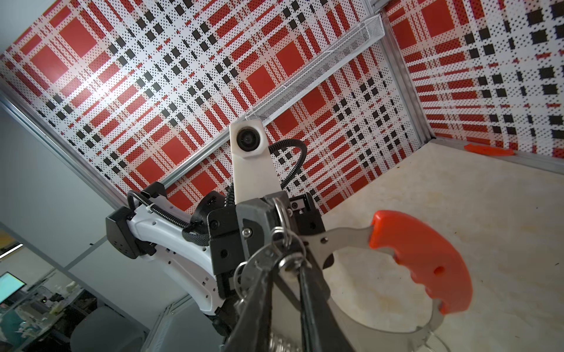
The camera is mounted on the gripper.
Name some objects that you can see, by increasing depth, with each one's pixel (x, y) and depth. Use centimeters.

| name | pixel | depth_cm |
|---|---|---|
| orange plastic object | [489, 150] | 53.4 |
| gray chair | [104, 329] | 102.0 |

